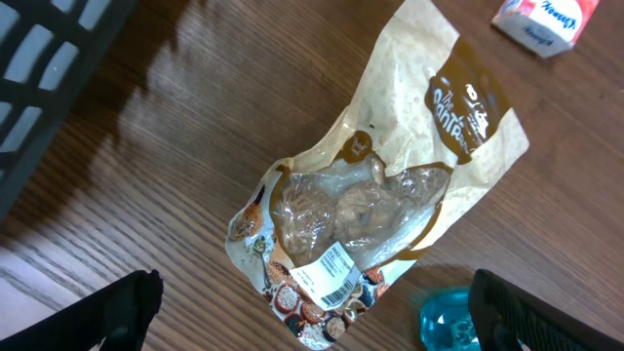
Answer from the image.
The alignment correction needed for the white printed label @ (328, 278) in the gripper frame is 1.0 centimeters right and 7.8 centimeters down.
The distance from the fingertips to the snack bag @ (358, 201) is 11.0 centimeters.
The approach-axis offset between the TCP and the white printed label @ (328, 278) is 8.5 centimeters.
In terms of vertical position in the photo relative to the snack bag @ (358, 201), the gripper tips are further down.
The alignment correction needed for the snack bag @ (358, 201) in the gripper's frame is 2.9 centimeters right and 3.0 centimeters down.
